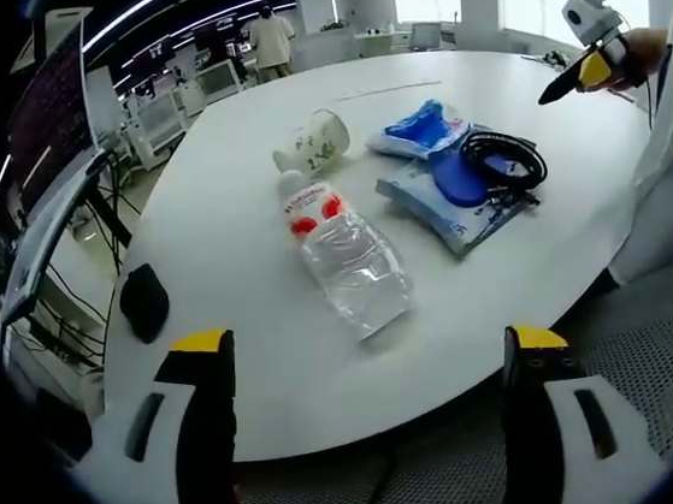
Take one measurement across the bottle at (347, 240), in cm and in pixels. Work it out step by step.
Real span ~ 5.1 cm
Edges: (308, 266), (369, 226)
Span in pixels = sqrt((369 - 308)**2 + (266 - 226)**2) = 73 px
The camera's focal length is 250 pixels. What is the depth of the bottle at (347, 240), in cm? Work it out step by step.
Distance = focal length * real span / span in pixels = 250 * 5.1 / 73 = 17.5 cm
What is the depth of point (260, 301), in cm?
19.3
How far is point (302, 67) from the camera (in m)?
1.493
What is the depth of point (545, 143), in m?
0.328
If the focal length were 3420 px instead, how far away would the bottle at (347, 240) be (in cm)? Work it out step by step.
Distance = focal length * real span / span in pixels = 3420 * 5.1 / 73 = 238.9 cm
